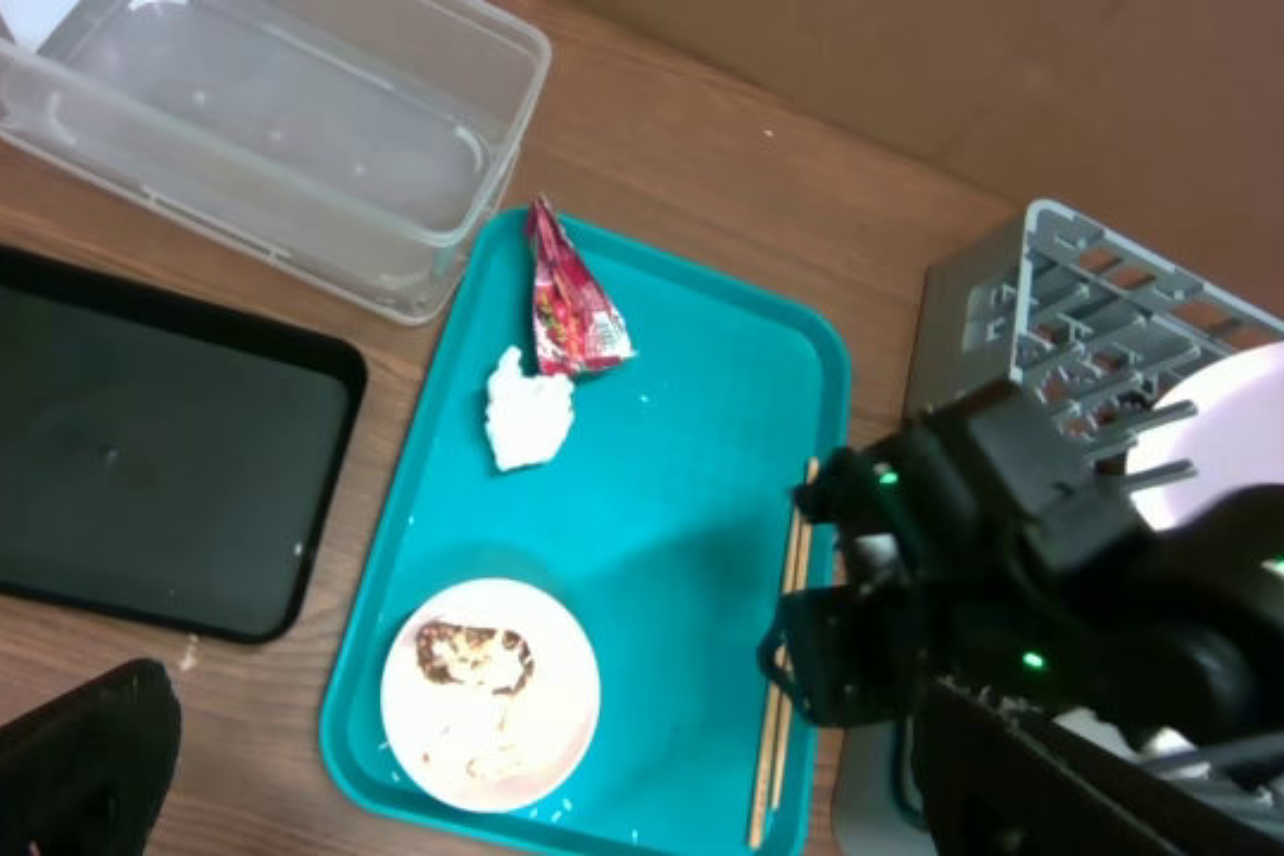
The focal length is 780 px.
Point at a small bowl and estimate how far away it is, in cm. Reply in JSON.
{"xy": [502, 605], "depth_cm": 46.6}
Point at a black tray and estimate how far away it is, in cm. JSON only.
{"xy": [67, 431], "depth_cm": 44.7}
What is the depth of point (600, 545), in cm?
51.2
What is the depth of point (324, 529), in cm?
46.9
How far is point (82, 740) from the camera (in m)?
0.08
